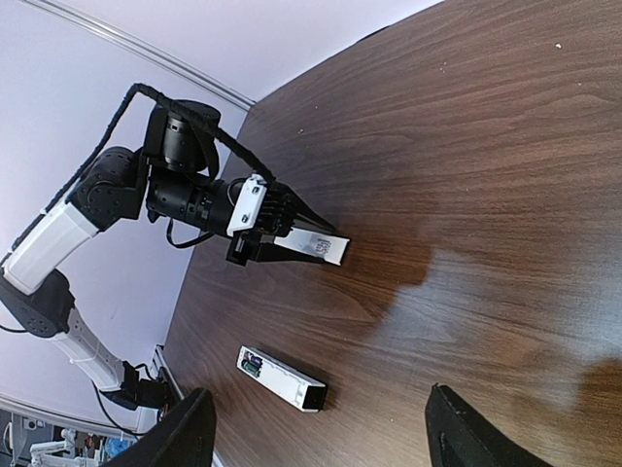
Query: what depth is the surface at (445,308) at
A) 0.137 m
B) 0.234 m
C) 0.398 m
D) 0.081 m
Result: B) 0.234 m
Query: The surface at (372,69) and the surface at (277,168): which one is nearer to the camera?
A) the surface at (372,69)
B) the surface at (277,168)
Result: A) the surface at (372,69)
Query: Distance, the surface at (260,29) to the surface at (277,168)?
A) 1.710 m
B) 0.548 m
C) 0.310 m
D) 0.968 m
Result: C) 0.310 m
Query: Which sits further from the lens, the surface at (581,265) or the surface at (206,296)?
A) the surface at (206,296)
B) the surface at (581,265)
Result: A) the surface at (206,296)
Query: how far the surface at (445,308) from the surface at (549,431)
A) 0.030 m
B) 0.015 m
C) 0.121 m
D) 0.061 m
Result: C) 0.121 m
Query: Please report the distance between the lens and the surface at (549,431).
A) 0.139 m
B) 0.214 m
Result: A) 0.139 m
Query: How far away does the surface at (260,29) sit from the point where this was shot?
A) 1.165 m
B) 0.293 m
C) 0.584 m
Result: C) 0.584 m
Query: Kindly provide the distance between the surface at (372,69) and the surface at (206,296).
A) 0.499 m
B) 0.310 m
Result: A) 0.499 m
